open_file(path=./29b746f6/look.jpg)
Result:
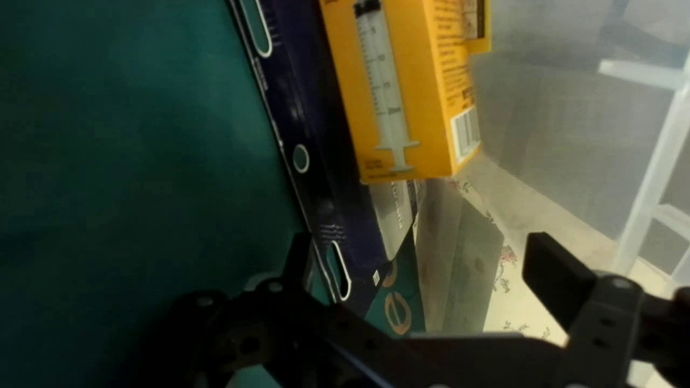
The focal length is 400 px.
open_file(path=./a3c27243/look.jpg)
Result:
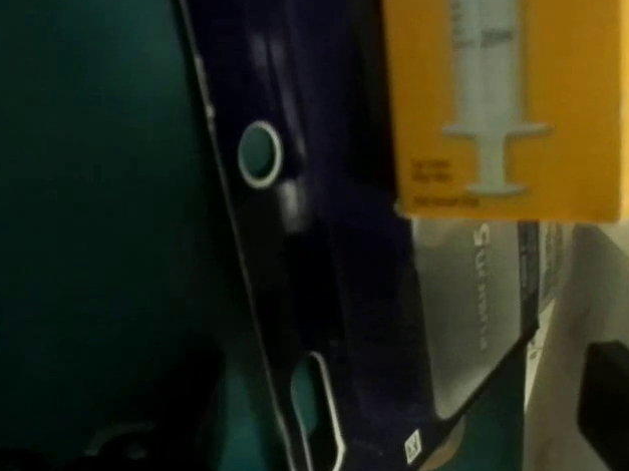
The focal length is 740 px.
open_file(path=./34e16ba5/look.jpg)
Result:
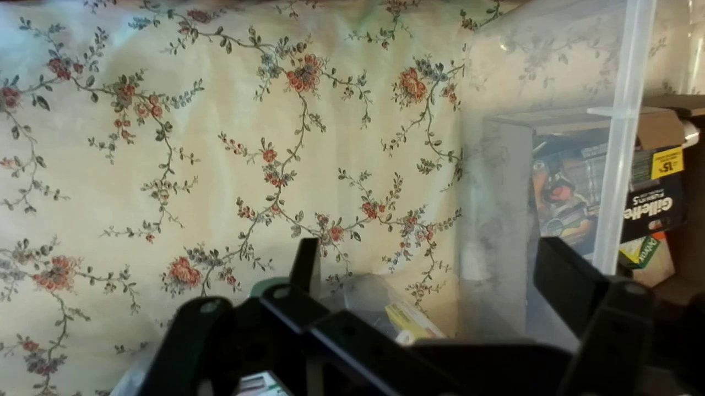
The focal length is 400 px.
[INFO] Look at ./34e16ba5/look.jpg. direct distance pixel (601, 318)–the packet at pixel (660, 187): 51.0 cm
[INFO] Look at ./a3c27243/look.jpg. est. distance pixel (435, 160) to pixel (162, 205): 4.6 cm
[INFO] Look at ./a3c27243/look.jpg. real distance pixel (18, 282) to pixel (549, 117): 8.0 cm
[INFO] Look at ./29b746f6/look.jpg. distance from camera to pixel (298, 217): 17.2 cm
